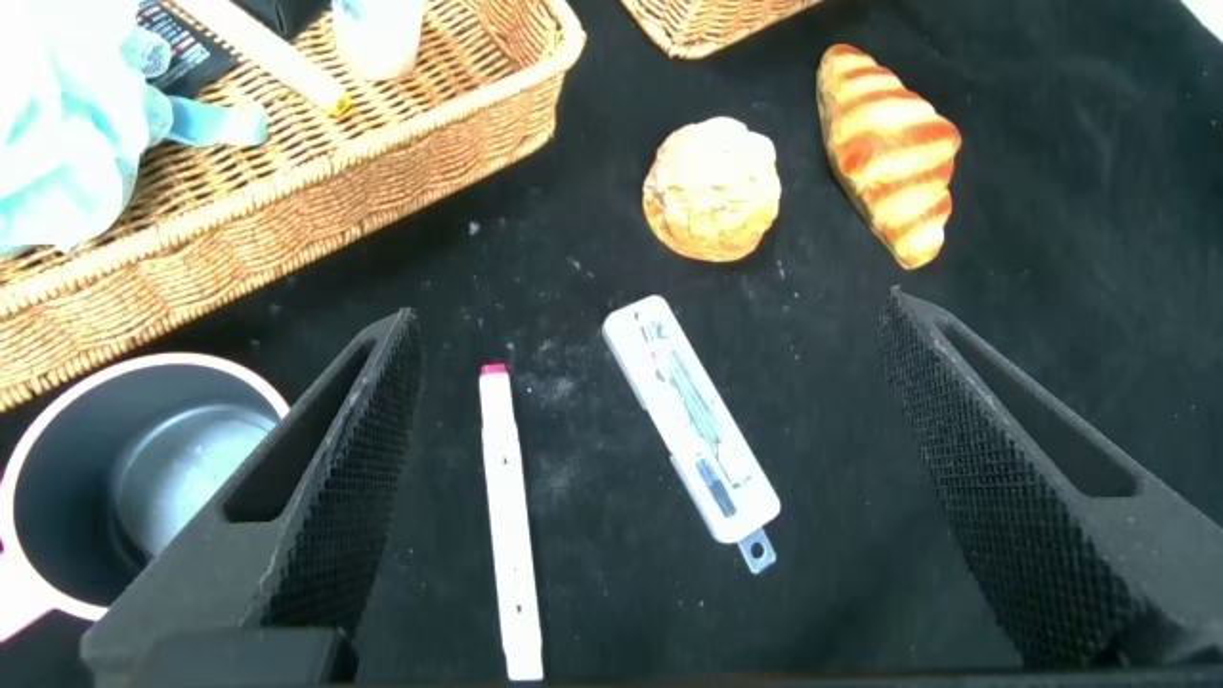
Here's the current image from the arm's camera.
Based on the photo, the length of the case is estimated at 0.146m.
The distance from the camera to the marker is 0.267m.
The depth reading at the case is 0.302m.
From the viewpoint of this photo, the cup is 0.245m away.
